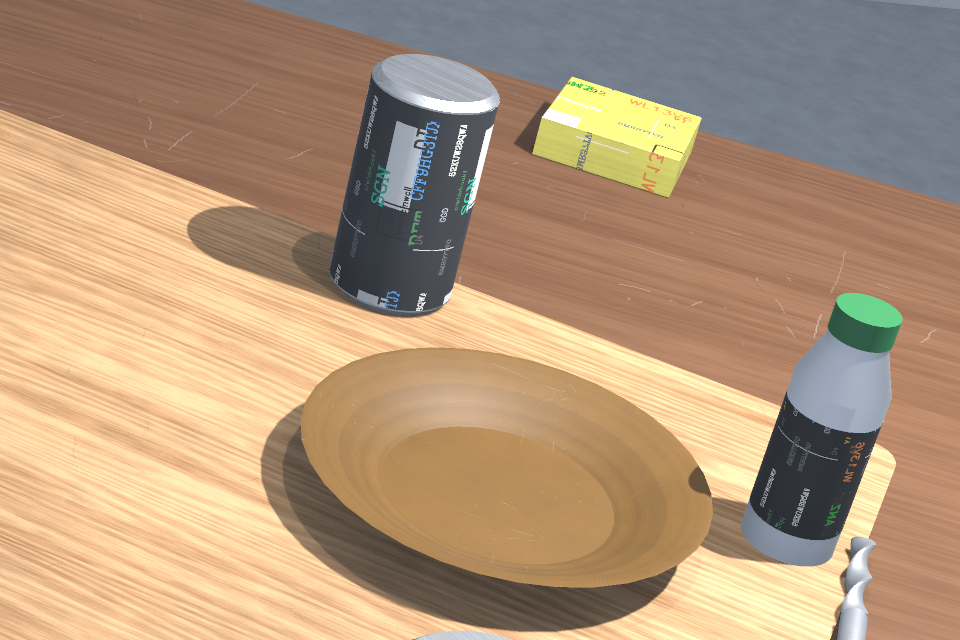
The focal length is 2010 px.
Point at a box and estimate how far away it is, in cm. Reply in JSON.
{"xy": [617, 136], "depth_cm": 126.0}
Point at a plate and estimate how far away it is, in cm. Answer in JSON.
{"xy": [506, 467], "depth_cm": 92.9}
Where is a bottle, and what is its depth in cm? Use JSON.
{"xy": [824, 435], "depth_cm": 88.8}
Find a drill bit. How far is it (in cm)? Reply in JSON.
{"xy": [855, 590], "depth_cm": 89.3}
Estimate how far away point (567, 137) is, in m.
1.263
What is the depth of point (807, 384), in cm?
88.7
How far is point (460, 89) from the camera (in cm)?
100.5
